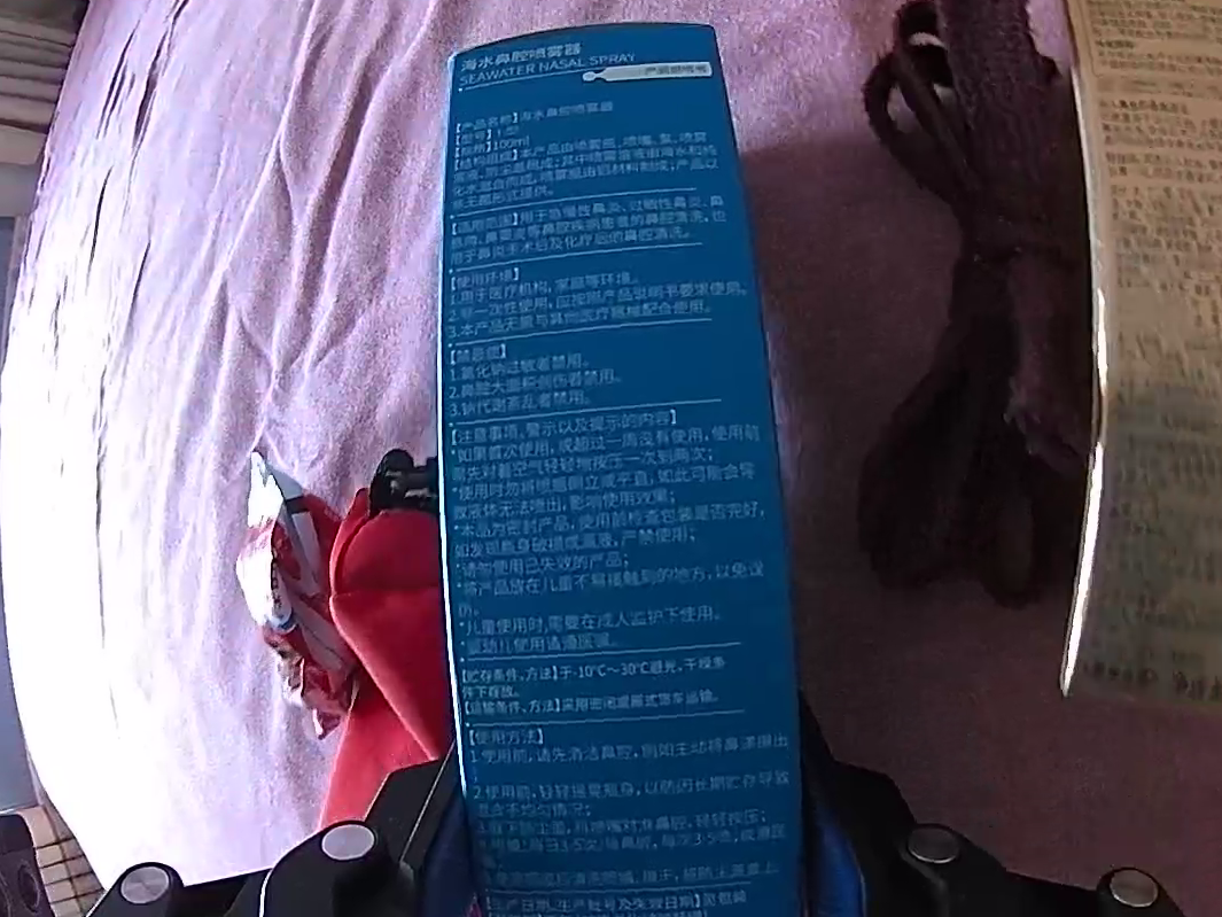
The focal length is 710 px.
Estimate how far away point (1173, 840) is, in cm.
9.3
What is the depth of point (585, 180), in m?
0.094
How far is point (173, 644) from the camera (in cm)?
32.7
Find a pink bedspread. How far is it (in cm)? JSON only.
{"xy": [295, 106], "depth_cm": 24.2}
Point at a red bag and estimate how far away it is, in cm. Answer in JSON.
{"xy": [375, 634], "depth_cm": 13.5}
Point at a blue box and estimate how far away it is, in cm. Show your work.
Pixel: (606, 450)
Edge pixels: (443, 578), (788, 556)
Apparent size = √((788 − 443)² + (578 − 556)²) = 346 px
True size ≈ 4.5 cm
Distance from the camera = focal length × true size ÷ apparent size = 710 × 4.5 ÷ 346 = 9.2 cm
